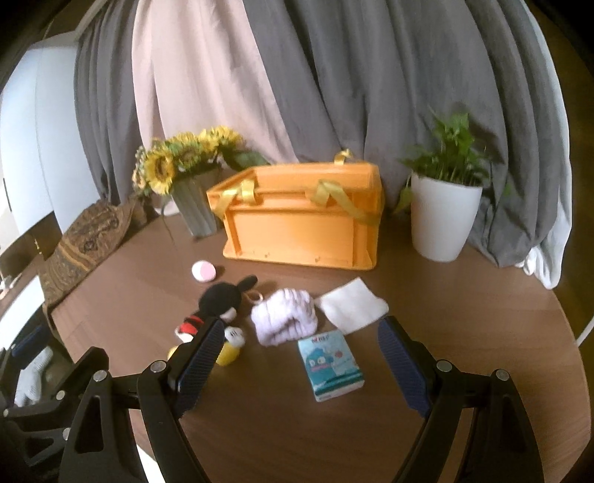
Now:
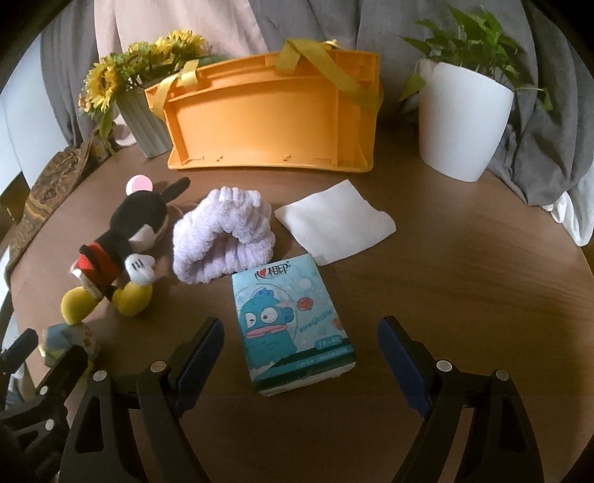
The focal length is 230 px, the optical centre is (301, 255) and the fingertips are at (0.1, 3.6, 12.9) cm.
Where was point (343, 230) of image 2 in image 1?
[357, 312]
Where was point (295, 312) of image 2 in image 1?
[334, 358]
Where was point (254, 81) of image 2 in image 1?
[297, 207]
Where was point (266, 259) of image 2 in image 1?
[313, 331]
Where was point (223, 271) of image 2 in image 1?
[287, 339]
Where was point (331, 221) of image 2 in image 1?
[349, 307]
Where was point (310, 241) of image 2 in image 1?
[337, 320]
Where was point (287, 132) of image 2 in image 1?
[317, 242]
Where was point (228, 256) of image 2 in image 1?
[290, 330]
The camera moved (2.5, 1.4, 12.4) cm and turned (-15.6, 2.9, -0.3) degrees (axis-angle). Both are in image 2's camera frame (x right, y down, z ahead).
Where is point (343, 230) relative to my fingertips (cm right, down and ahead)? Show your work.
Same point in image 1: (357, 312)
Lens distortion: too large to triangulate
Depth by eye ~ 17.9 cm
Right of the camera = (x - centre x) * depth / focal length = (343 - 301) * 17.9 / 230 = 3.3 cm
Down from the camera = (y - centre y) * depth / focal length = (230 - 255) * 17.9 / 230 = -1.9 cm
From the fingertips = (right, down, depth) - fingertips = (3.3, -1.9, 17.9) - (0.1, 3.6, 12.9) = (3.2, -5.5, 5.0) cm
Between the fingers? no
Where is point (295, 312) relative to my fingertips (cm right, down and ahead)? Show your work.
Same point in image 1: (334, 358)
Lens distortion: too large to triangulate
Depth by eye ~ 11.0 cm
Right of the camera = (x - centre x) * depth / focal length = (295 - 301) * 11.0 / 230 = -0.3 cm
Down from the camera = (y - centre y) * depth / focal length = (312 - 255) * 11.0 / 230 = 2.7 cm
From the fingertips = (right, down, depth) - fingertips = (-0.3, 2.7, 11.0) - (0.1, 3.6, 12.9) = (-0.4, -0.9, -1.9) cm
Between the fingers? maybe
